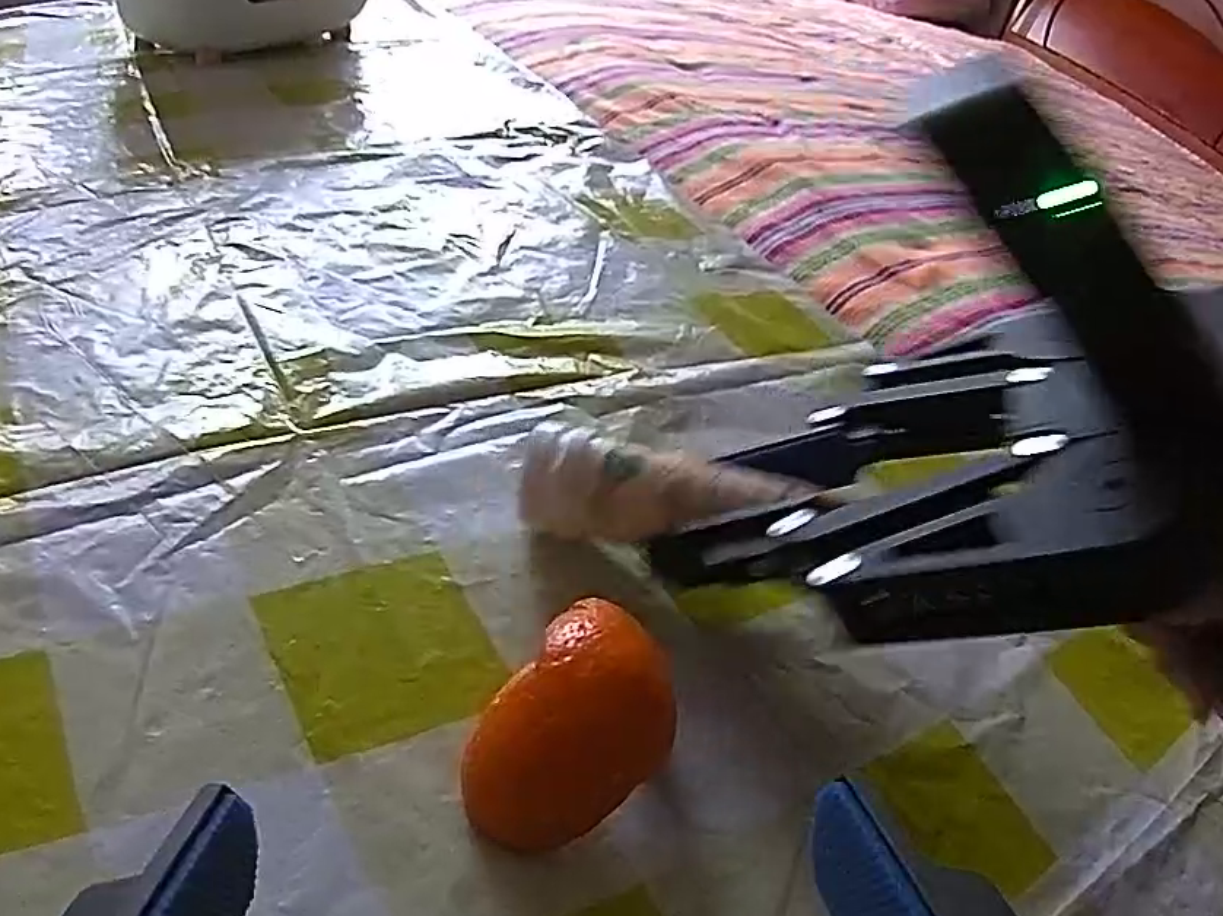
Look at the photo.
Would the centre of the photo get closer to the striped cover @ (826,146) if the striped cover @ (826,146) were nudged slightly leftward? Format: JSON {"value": "yes"}
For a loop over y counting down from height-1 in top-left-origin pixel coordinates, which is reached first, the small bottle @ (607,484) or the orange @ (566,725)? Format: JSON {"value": "the orange"}
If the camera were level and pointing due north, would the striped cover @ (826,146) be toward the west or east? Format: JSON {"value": "east"}
